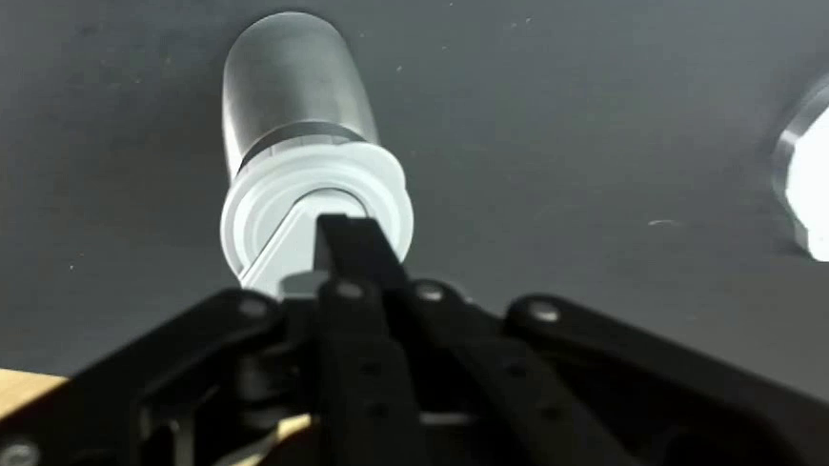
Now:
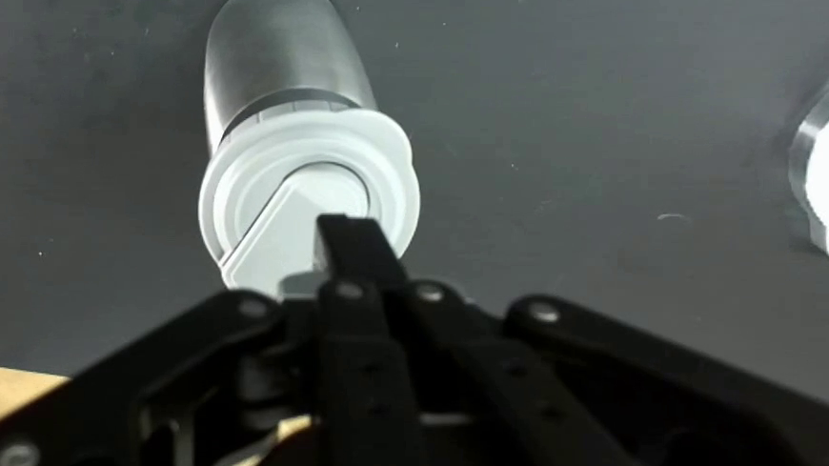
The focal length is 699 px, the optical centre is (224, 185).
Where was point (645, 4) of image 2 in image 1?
[629, 26]
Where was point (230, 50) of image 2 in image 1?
[245, 83]
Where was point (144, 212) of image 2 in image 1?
[167, 226]
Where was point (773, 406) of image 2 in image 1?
on the gripper
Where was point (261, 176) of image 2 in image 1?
[274, 201]
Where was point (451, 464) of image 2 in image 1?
on the gripper
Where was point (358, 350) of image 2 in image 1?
on the gripper
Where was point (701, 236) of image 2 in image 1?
[693, 240]
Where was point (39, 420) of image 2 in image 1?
on the gripper
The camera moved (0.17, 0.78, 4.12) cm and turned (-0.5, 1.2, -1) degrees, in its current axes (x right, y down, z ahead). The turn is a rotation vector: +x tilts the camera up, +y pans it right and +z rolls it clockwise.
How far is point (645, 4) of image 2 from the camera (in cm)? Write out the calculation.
Match in image 1: (629, 26)
Lens distortion: small
Corrected for the turn = (629, 26) rotated by (0.5, -1.2, 1) degrees = (613, 28)
Disparity in x = 613 − 645 = -32 px
Pixels from centre = 613 − 224 = 389 px
Depth = (focal length × move right − pixels from centre × move ahead) / disparity = (699 × 0.17 − 389 × 4.12) / (-32) = (118.83 − 1602.68) / (-32) = -1483.85 / (-32) = 46.4 cm
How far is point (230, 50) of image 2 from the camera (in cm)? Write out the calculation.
Match in image 1: (245, 83)
Lens distortion: small
Corrected for the turn = (245, 83) rotated by (0.5, -1.2, 1) degrees = (232, 77)
Disparity in y = 77 − 50 = 27 px
Pixels from centre = 77 − 185 = -108 px
Depth = (focal length × move down − pixels from centre × move ahead) / disparity = (699 × 0.78 − (-108) × 4.12) / 27 = (545.22 − (-444.96)) / 27 = 990.18 / 27 = 36.7 cm
